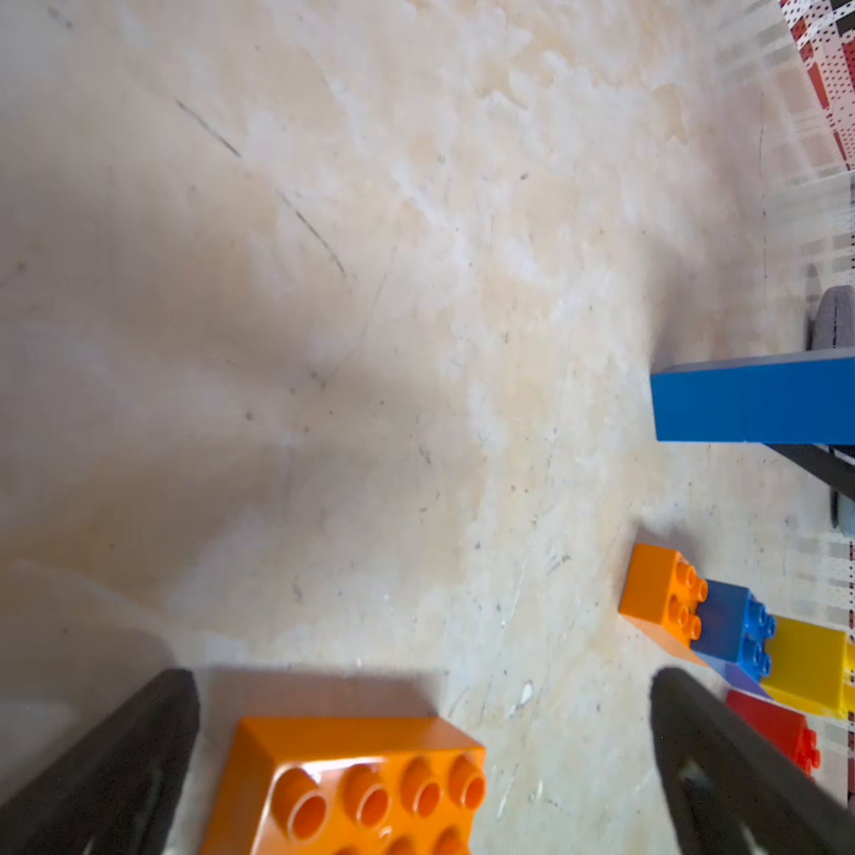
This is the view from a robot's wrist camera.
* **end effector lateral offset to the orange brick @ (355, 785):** Left: 1.3 cm.
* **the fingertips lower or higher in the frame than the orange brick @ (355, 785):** Higher.
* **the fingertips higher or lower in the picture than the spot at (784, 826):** Higher.
